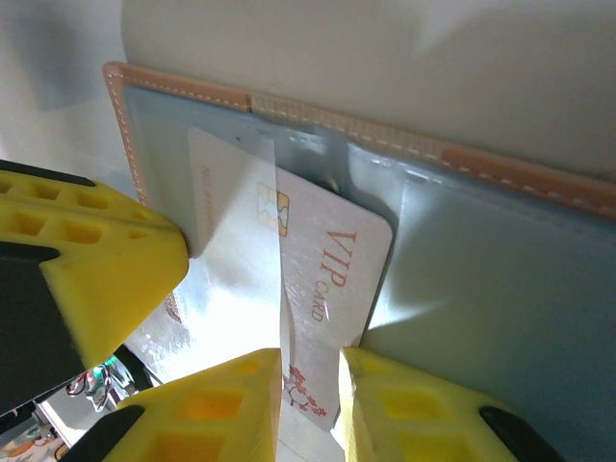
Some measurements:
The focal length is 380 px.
Q: Does the gap between the lens and the spot at pixel 422,255 exceed 0.04 metres? (Y/N)
A: Y.
Q: Does the gap between the lens and the spot at pixel 279,236 exceed 0.04 metres? (Y/N)
A: Y.
Q: Does the gap between the lens and the spot at pixel 398,400 exceed 0.2 metres? (Y/N)
A: N.
Q: Does the gap between the lens and the spot at pixel 421,204 exceed 0.03 metres? (Y/N)
A: Y.
